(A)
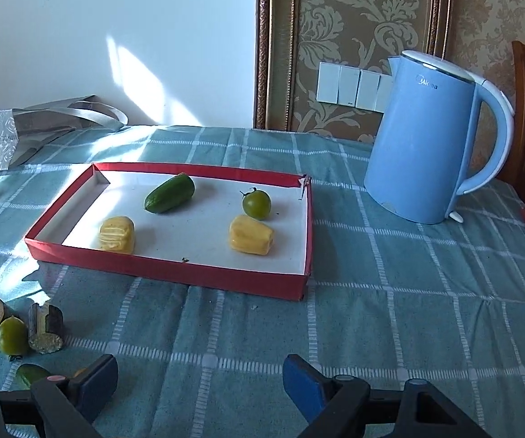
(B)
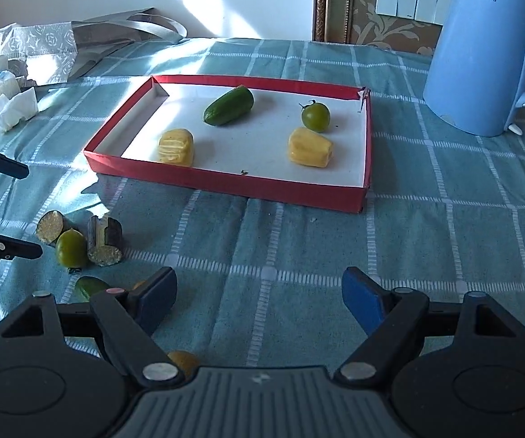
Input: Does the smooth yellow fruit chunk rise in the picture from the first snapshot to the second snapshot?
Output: yes
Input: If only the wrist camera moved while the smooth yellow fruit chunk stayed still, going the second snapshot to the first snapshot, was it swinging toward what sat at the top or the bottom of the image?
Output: the top
